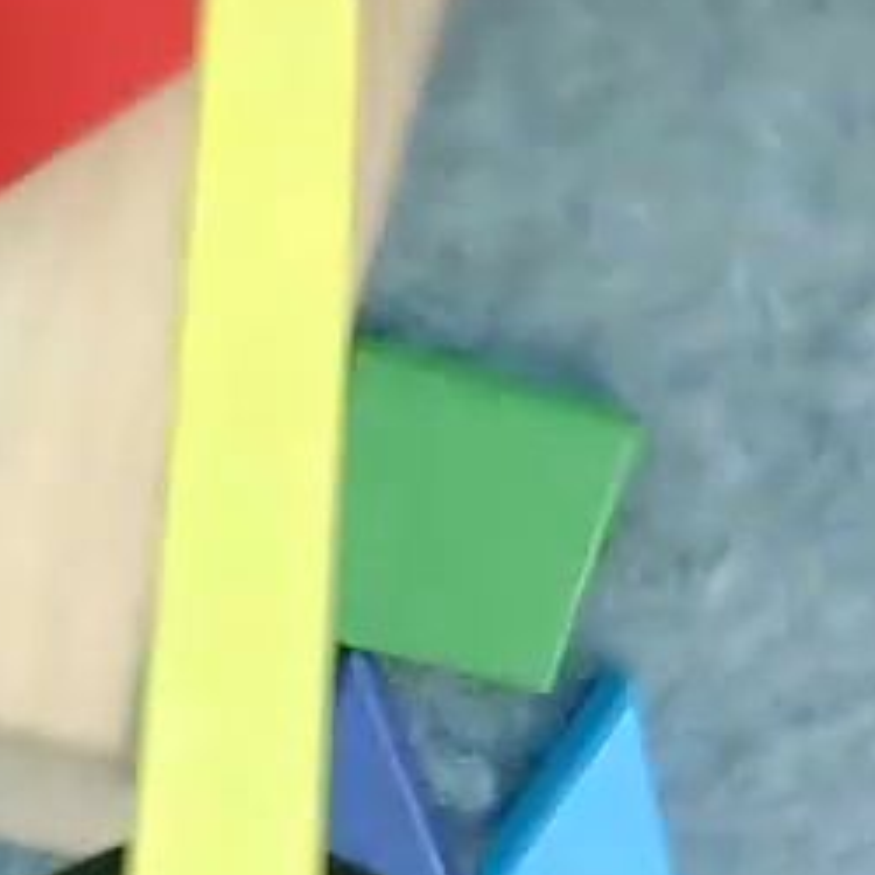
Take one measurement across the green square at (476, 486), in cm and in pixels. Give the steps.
Actual size ≈ 3.7 cm
Edge pixels: (429, 665), (507, 371)
Apparent size = √((507 - 429)² + (665 - 371)²) = 304 px
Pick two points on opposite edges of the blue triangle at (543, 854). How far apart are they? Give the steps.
Actual size ≈ 2.5 cm
Edge pixels: (475, 871), (666, 826)
Apparent size = √((666 - 475)² + (871 - 826)²) = 196 px
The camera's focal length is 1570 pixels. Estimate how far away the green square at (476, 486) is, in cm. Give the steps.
Depth = focal length · actual size / apparent size = 1570 · 3.7 / 304 = 19.1 cm
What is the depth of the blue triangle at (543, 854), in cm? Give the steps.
Depth = focal length · actual size / apparent size = 1570 · 2.5 / 196 = 20.0 cm
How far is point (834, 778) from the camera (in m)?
0.207
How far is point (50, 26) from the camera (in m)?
0.164
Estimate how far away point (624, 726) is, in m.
0.196
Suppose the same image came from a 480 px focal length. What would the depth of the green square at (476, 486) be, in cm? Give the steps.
Depth = focal length · actual size / apparent size = 480 · 3.7 / 304 = 5.8 cm
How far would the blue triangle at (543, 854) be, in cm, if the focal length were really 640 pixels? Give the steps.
Depth = focal length · actual size / apparent size = 640 · 2.5 / 196 = 8.2 cm
